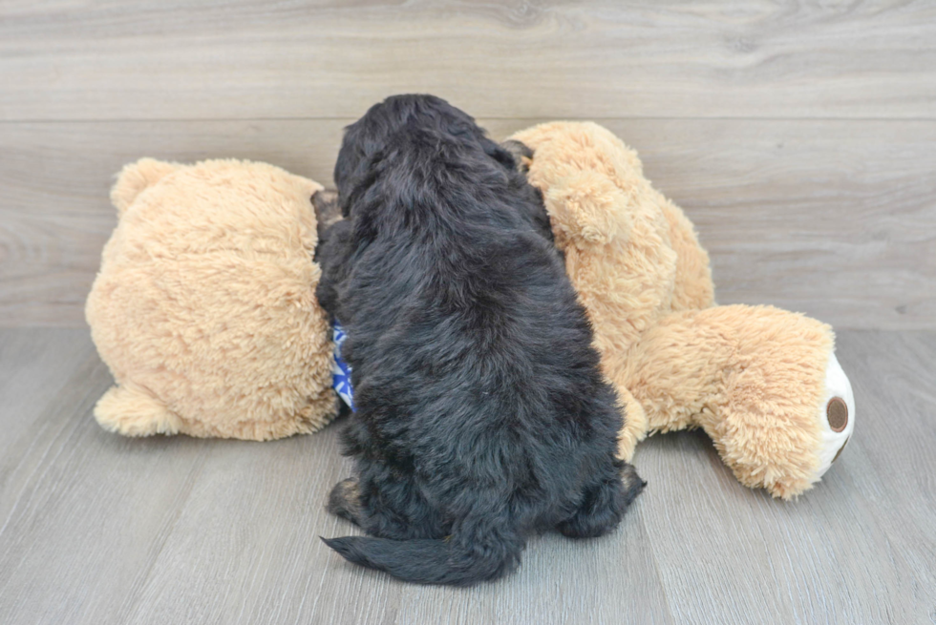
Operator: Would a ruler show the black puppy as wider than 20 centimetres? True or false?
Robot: false
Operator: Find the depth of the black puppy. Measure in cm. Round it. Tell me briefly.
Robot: The z-distance from the camera to the black puppy is 61 centimetres.
